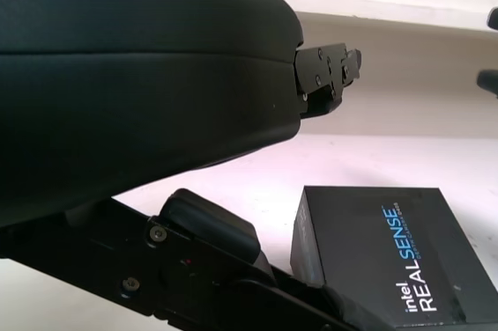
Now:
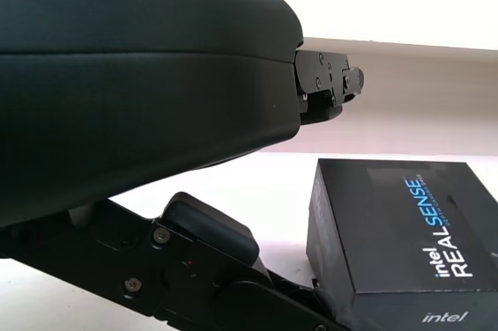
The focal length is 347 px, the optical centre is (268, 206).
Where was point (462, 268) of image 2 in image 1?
[428, 302]
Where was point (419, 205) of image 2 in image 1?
[395, 237]
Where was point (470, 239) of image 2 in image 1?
[437, 271]
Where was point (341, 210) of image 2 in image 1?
[325, 244]
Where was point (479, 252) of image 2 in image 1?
[443, 285]
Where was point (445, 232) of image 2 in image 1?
[416, 266]
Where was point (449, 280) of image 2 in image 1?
[416, 314]
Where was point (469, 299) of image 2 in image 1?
[432, 330]
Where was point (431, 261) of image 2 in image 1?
[402, 296]
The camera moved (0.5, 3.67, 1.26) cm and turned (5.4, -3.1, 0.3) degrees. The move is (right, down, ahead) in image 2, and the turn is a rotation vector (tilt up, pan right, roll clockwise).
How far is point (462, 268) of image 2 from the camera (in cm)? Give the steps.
Match in image 1: (428, 302)
Lens distortion: small
Without the rotation = (428, 302) rotated by (-5.4, 3.1, -0.3) degrees = (458, 341)
Disparity in y = 341 - 268 = 73 px
Pixels from centre = 341 - 206 = 135 px
Depth = (focal length × move down - pixels from centre × move ahead) / disparity = (347 × 3.67 - 135 × 1.26) / 73 = (1273.49 - 170.1) / 73 = 1103.39 / 73 = 15.1 cm
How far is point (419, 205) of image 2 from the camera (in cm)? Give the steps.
Match in image 1: (395, 237)
Lens distortion: small
Without the rotation = (395, 237) rotated by (-5.4, 3.1, -0.3) degrees = (419, 271)
Disparity in y = 271 - 205 = 66 px
Pixels from centre = 271 - 206 = 65 px
Depth = (focal length × move down - pixels from centre × move ahead) / disparity = (347 × 3.67 - 65 × 1.26) / 66 = (1273.49 - 81.9) / 66 = 1191.59 / 66 = 18.1 cm
